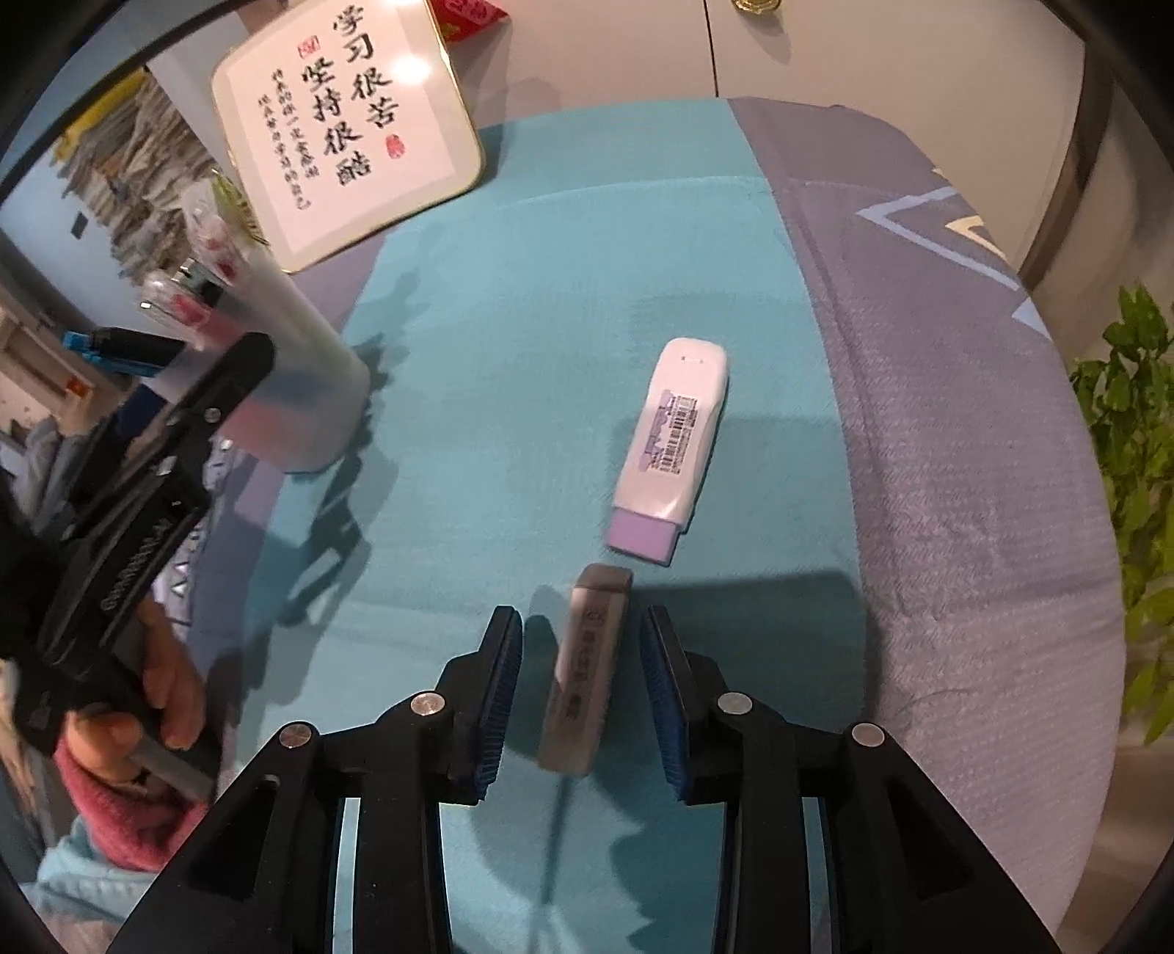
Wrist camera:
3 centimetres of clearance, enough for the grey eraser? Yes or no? yes
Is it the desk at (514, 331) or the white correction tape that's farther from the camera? desk
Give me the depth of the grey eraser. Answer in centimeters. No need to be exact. 12
